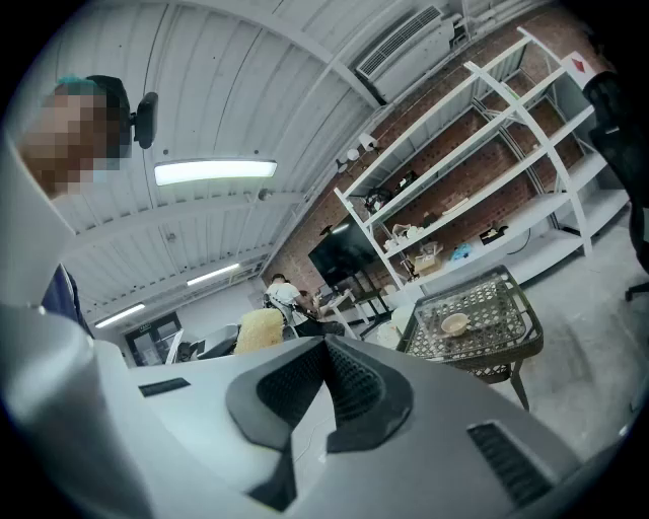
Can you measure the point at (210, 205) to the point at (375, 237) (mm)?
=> Measured in 3D, the distance from the point at (210, 205) to the point at (375, 237) is 2270 millimeters.
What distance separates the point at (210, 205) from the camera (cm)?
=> The point at (210, 205) lies at roughly 156.7 centimeters from the camera.
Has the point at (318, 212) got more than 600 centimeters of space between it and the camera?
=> no
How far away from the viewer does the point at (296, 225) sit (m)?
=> The point at (296, 225) has a depth from the camera of 3.127 meters.
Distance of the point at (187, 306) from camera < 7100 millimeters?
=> yes
